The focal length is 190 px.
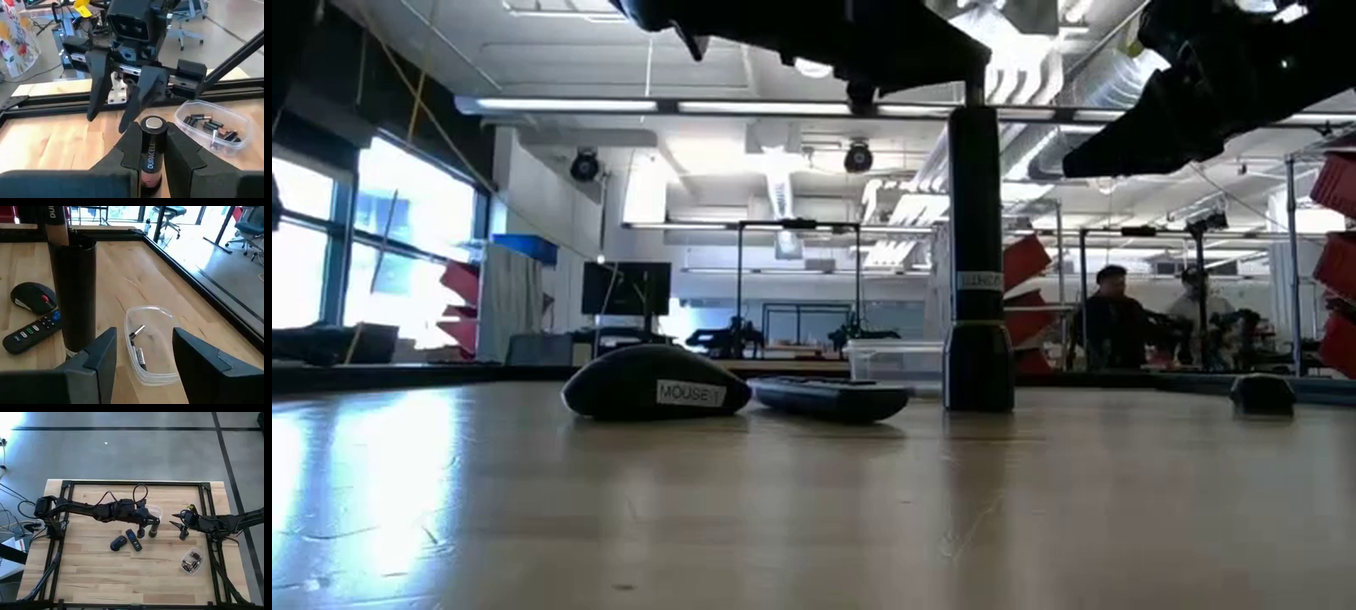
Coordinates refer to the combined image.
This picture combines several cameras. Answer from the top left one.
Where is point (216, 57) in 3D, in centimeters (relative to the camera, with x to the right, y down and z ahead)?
(111.9, -55.1, 246.4)

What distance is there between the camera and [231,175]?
0.130 feet

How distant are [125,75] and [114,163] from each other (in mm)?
199

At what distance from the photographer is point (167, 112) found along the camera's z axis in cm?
48.9

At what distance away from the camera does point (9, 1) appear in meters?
2.543

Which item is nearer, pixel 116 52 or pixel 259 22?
pixel 116 52

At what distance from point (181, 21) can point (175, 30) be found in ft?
0.589

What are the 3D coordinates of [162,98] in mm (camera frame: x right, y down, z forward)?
(39, -1, 236)

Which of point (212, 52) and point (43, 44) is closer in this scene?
point (212, 52)

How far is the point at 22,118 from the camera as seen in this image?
20.32 inches

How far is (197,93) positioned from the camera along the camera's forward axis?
0.760ft

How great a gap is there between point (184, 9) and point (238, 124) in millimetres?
2537

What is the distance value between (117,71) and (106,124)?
0.243m

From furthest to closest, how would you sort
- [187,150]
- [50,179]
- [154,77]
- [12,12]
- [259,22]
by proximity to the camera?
1. [259,22]
2. [12,12]
3. [154,77]
4. [187,150]
5. [50,179]

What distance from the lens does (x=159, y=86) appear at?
21.9cm

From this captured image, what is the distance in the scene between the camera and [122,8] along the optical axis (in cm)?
18.8

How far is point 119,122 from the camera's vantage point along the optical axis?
0.473 meters
